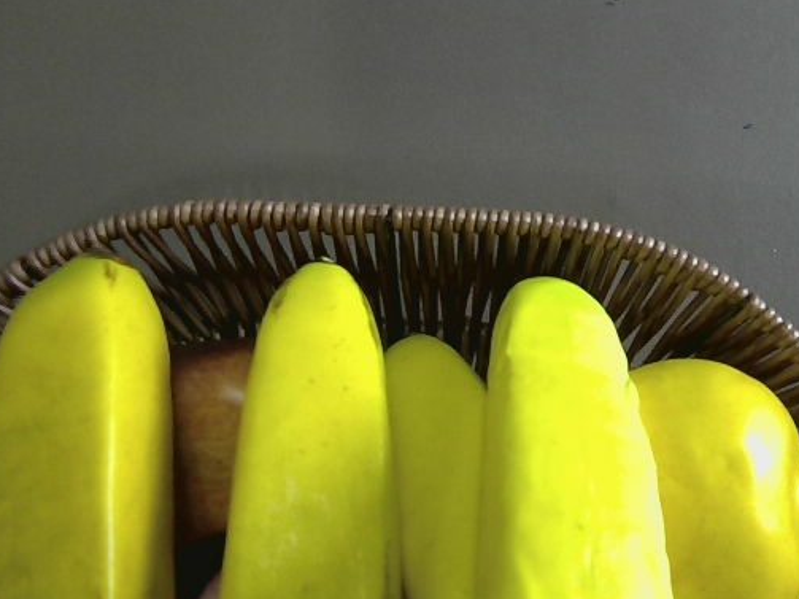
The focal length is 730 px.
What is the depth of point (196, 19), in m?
0.263
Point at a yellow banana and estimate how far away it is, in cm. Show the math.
Pixel: (310, 580)
Endpoints: (234, 471), (391, 471)
Size in pixels = 391 - 234 = 157 px
True size ≈ 3.5 cm
Depth = focal length * true size / size in pixels = 730 * 3.5 / 157 = 16.3 cm
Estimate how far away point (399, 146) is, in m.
0.261
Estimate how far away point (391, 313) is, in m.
0.240
